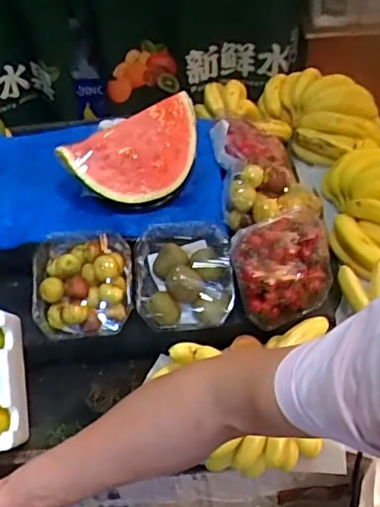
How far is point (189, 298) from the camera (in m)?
0.802
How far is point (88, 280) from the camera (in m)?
0.805
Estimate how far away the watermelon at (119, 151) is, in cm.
86.1
